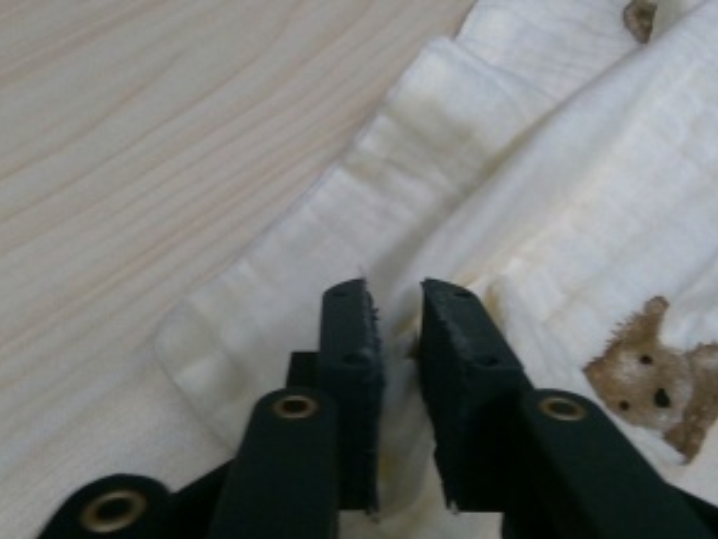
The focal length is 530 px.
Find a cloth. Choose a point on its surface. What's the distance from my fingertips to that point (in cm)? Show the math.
Where the fingertips would meet: pixel (397, 321), depth ≈ 11.2 cm
Cloth: pixel (568, 168), depth ≈ 11.5 cm
Ahead = object depth - fingertip depth = 11.5 - 11.2 = 0.3 cm
Right of the fingertips ≈ 3.8 cm
Down from the fingertips ≈ -3.3 cm
Straight-line distance = √(ahead² + right² + down²) = √(0.3² + 3.8² + (-3.3)²) = 5.0 cm
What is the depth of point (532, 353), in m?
0.101
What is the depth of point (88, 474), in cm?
11.9
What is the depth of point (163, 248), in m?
0.147
